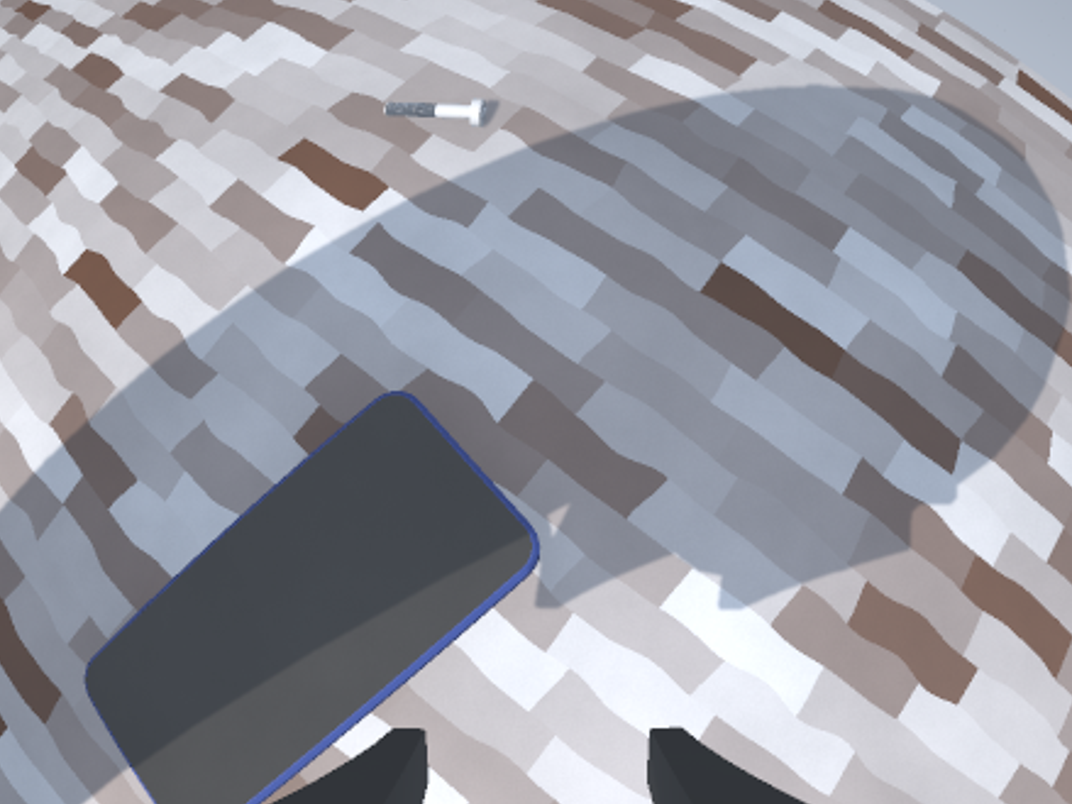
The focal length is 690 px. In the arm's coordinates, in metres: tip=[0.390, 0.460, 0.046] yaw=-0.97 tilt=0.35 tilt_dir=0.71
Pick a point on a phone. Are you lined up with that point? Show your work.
Phone: pixel (306, 614)
Where the gripper would land: (545, 732)
Error right in the image: about -0.068 m
Error up in the image: about 0.032 m
Image right, in the arm's axes = (cos(yaw), sin(yaw)) = (cos(-0.97), sin(-0.97)) = (0.565, -0.825)
Image up, in the arm's axes = (-sin(yaw), cos(yaw)) = (0.825, 0.565)
Move = error right * image right + error up * image up = -0.068 * (0.565, -0.825) + 0.032 * (0.825, 0.565) = (-0.012, 0.074) m
New position = tip + move = (0.390, 0.460) + (-0.012, 0.074) = (0.378, 0.534) m
Distance to move = sqrt((-0.012)^2 + 0.074^2) = 0.075 m
Lined up (within 0.02 m)? 0.075 >= 0.02, so no
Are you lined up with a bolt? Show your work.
Bolt: pixel (440, 111)
Where the gripper would land: (545, 732)
Error right in the image: about -0.039 m
Error up in the image: about 0.219 m
Image right, in the arm's axes = (cos(yaw), sin(yaw)) = (cos(-0.97), sin(-0.97)) = (0.565, -0.825)
Image up, in the arm's axes = (-sin(yaw), cos(yaw)) = (0.825, 0.565)
Move = error right * image right + error up * image up = -0.039 * (0.565, -0.825) + 0.219 * (0.825, 0.565) = (0.159, 0.156) m
New position = tip + move = (0.390, 0.460) + (0.159, 0.156) = (0.549, 0.616) m
Distance to move = sqrt(0.159^2 + 0.156^2) = 0.223 m
Lined up (within 0.02 m)? 0.223 >= 0.02, so no
